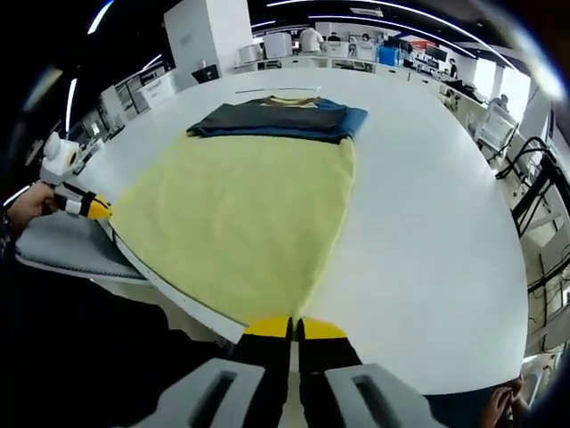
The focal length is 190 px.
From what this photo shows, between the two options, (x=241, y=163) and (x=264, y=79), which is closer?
(x=241, y=163)

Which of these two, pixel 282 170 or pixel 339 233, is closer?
pixel 339 233

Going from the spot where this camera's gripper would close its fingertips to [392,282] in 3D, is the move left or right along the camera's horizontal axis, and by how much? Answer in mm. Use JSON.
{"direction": "right", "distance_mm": 62}

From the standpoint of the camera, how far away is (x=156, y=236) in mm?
166

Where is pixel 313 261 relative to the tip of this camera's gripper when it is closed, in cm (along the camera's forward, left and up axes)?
(0.4, -0.4, 3.2)

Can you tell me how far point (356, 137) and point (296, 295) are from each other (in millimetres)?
229

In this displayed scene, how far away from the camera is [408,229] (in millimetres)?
143

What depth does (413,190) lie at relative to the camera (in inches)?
6.67

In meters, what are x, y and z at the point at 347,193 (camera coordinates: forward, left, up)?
(0.172, -0.053, 0.033)

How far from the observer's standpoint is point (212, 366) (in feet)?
0.172

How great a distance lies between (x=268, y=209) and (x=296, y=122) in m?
0.184

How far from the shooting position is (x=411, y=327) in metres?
0.098

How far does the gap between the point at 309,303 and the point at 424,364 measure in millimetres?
100

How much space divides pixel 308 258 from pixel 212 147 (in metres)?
0.240

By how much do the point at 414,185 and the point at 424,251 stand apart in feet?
0.281

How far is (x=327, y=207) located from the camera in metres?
0.164

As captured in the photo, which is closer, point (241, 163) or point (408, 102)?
point (241, 163)

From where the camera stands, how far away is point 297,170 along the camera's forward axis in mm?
199

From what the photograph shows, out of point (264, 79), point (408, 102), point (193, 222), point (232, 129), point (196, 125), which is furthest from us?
point (264, 79)

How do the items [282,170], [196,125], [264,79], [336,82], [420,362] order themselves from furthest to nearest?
[264,79] > [336,82] > [196,125] > [282,170] > [420,362]

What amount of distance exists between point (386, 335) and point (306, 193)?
0.139 metres

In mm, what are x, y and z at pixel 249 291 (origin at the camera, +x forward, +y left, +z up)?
(125, 30, -44)

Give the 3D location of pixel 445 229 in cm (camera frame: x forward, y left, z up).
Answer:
(13.8, -15.0, -0.1)

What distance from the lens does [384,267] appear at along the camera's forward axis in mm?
127

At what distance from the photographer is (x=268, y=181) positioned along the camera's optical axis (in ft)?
0.627

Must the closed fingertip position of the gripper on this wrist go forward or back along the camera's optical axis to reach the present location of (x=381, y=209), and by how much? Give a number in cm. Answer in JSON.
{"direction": "forward", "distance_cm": 3.1}

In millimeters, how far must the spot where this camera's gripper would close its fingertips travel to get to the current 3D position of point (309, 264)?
30
